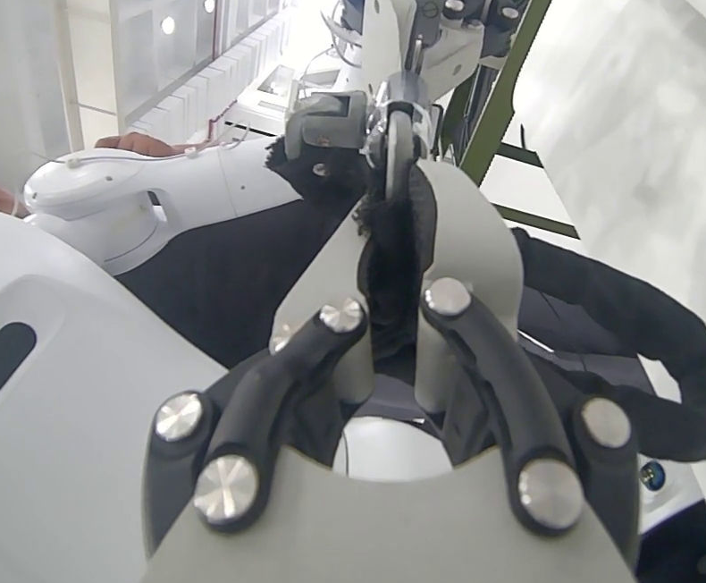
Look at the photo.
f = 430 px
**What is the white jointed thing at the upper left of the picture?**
It is a white robot arm.

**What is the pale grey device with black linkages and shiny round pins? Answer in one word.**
Gripper

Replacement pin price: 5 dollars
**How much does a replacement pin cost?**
A replacement pin costs 5 dollars.

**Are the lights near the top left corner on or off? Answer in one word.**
On

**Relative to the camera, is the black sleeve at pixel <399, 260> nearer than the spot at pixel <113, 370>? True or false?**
True

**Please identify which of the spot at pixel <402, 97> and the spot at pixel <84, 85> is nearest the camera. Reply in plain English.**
I'd say the spot at pixel <402, 97>.

